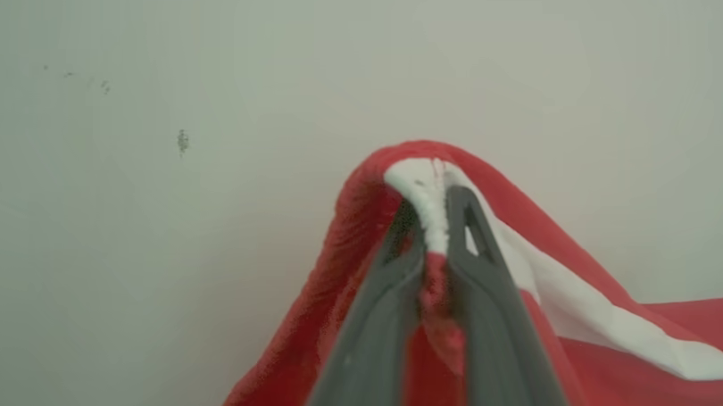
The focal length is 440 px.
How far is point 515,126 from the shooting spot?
9.44 inches

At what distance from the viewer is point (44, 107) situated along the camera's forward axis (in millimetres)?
168

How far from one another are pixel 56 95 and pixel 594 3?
0.859 ft

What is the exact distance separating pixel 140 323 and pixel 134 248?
42mm

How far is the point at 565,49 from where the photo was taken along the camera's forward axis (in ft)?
0.764

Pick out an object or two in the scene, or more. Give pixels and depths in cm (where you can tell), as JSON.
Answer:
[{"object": "pale bench", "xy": [125, 28], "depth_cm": 16.4}, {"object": "red garment", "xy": [617, 403]}]

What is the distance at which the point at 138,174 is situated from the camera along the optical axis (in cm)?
18.9

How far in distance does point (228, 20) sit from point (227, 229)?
0.093 m

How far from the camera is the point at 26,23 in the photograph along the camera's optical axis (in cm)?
15.5

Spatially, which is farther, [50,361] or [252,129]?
[50,361]

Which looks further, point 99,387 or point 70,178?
point 99,387

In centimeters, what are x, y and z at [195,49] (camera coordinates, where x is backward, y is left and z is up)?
(-17.4, 6.2, 5.9)

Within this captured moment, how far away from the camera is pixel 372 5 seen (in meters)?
0.184

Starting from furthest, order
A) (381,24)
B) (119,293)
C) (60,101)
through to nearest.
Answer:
(119,293) → (381,24) → (60,101)

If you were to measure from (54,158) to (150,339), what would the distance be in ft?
0.321

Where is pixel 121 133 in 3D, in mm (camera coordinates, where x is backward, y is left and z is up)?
(-180, 91, 27)

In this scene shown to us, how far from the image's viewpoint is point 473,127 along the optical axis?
22.8 cm

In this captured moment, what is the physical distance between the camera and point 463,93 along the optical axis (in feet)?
0.712
